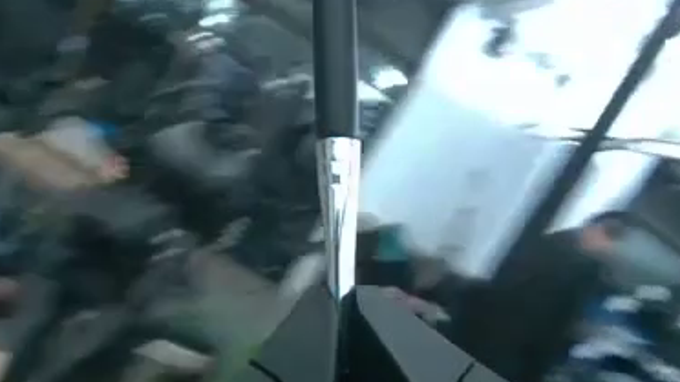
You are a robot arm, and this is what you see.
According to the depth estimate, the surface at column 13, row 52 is 4.00 m from the camera.
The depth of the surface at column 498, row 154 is 4.75 m.
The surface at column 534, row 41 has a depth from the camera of 4.56 m.
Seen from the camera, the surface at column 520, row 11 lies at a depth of 4.48 m.
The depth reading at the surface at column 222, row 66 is 4.19 m.
